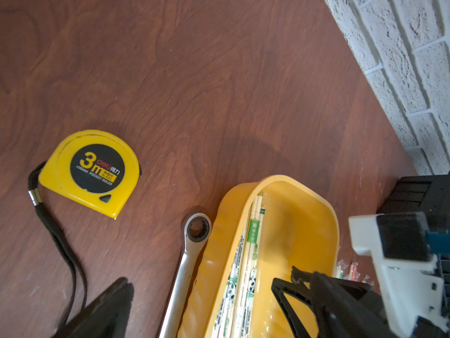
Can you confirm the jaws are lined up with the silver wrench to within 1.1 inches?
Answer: No.
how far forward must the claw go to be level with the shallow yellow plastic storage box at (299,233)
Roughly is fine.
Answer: ~6 inches.
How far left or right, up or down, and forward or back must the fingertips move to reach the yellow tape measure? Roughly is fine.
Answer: 4 inches left, 1 inch up, 2 inches forward.
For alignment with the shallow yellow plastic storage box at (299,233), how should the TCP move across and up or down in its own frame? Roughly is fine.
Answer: It's 4 inches right and 4 inches down in the gripper's frame.
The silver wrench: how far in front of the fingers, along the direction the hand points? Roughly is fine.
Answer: ~4 inches.
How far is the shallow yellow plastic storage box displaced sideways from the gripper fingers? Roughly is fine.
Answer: 4 inches right.
